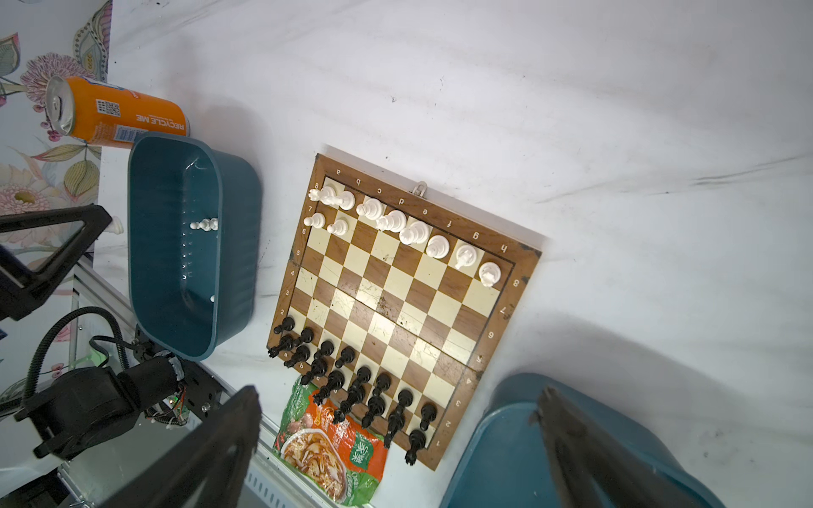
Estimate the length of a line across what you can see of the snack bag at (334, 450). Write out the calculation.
True size ≈ 14.2 cm
Endpoints: (283, 412), (378, 484)
Size in pixels = √((378 − 283)² + (484 − 412)²) = 119 px
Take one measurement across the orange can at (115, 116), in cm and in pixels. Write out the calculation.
True size ≈ 6.3 cm
Endpoints: (108, 145), (123, 88)
Size in pixels = √((123 − 108)² + (145 − 88)²) = 59 px
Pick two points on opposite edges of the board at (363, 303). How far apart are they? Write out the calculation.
True size ≈ 23.8 cm
Endpoints: (286, 267), (488, 361)
Size in pixels = √((488 − 286)² + (361 − 267)²) = 223 px
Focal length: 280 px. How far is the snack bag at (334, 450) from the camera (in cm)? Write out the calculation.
Depth = focal length × true size ÷ size in pixels = 280 × 14.2 ÷ 119 = 33.4 cm
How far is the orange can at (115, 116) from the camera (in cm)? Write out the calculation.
Depth = focal length × true size ÷ size in pixels = 280 × 6.3 ÷ 59 = 29.9 cm
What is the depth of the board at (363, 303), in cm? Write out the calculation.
Depth = focal length × true size ÷ size in pixels = 280 × 23.8 ÷ 223 = 29.9 cm
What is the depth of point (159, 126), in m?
0.354
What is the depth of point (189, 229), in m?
0.411
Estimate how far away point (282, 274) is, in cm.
36.2
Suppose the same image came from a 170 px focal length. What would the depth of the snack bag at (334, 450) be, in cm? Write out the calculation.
Depth = focal length × true size ÷ size in pixels = 170 × 14.2 ÷ 119 = 20.3 cm
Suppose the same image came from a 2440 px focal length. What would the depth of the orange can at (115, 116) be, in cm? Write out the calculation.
Depth = focal length × true size ÷ size in pixels = 2440 × 6.3 ÷ 59 = 260.5 cm
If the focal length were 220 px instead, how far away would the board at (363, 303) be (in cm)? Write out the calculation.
Depth = focal length × true size ÷ size in pixels = 220 × 23.8 ÷ 223 = 23.5 cm
